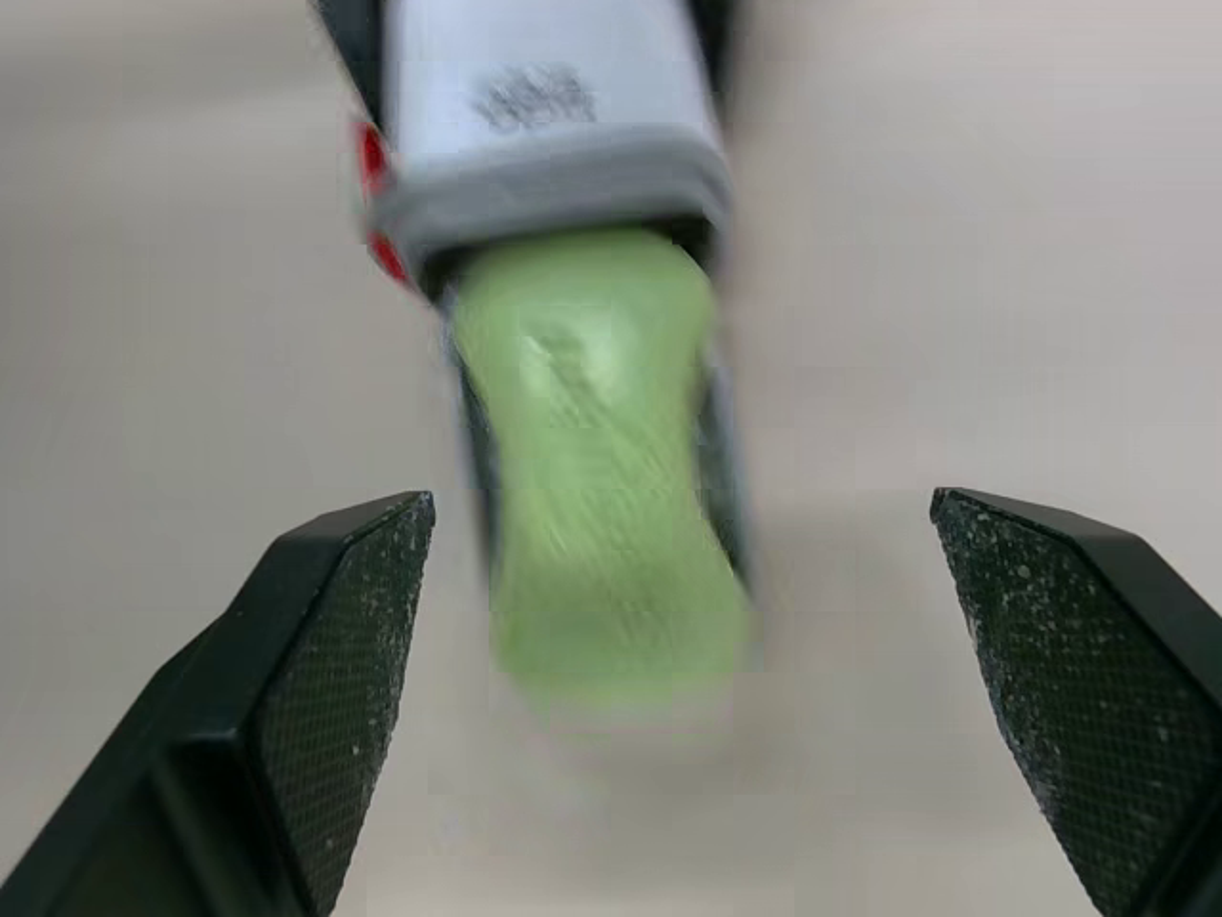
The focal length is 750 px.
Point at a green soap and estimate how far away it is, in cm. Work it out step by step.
Pixel: (583, 329)
Edge pixels: (573, 233), (631, 701)
Size in pixels = sqrt((631 - 573)^2 + (701 - 233)^2) = 472 px
True size: about 7.7 cm
Depth = focal length * true size / size in pixels = 750 * 7.7 / 472 = 12.2 cm
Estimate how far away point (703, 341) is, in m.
0.125
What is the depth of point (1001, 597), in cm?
8.7
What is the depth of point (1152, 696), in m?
0.062
